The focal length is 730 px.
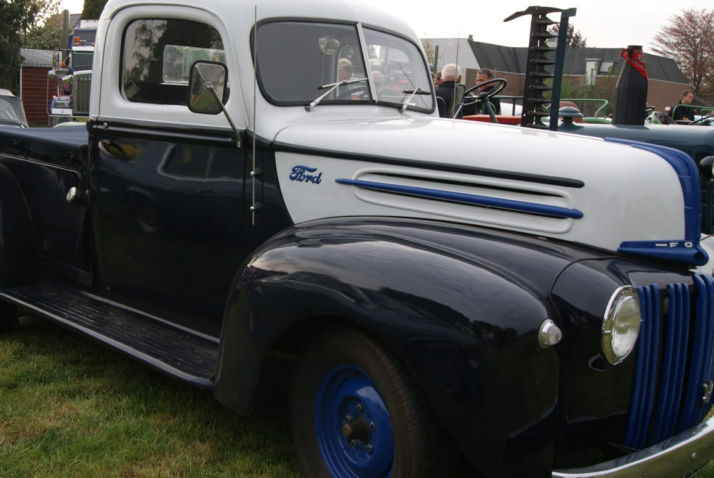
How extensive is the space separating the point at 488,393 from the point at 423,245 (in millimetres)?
559

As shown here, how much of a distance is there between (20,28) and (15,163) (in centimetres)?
2953

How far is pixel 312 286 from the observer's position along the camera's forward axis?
2442mm

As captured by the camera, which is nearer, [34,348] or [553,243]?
[553,243]

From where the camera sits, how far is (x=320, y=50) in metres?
3.38

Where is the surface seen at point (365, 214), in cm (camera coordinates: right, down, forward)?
(3, -10, 288)

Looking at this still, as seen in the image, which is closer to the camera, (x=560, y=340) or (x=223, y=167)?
(x=560, y=340)

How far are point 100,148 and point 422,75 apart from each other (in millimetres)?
1755

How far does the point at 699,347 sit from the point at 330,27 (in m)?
2.08

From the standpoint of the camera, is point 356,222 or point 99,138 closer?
point 356,222

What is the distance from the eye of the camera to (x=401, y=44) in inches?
154

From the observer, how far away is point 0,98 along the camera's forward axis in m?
9.64

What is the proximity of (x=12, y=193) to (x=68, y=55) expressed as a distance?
1805 cm

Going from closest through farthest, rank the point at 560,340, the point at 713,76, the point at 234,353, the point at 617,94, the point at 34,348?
the point at 560,340 → the point at 234,353 → the point at 34,348 → the point at 617,94 → the point at 713,76

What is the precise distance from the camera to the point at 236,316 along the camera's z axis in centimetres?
268

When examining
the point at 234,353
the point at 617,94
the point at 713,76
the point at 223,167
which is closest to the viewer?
the point at 234,353

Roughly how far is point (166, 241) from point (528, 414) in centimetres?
199

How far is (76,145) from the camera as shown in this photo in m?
3.83

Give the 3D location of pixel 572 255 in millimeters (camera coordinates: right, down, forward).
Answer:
(689, 55, 2367)

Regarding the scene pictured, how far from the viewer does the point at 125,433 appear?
3.22 m

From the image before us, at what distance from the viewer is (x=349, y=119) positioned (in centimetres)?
335

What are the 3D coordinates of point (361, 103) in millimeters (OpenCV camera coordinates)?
(18, -636, 3467)

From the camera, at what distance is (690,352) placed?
245 cm
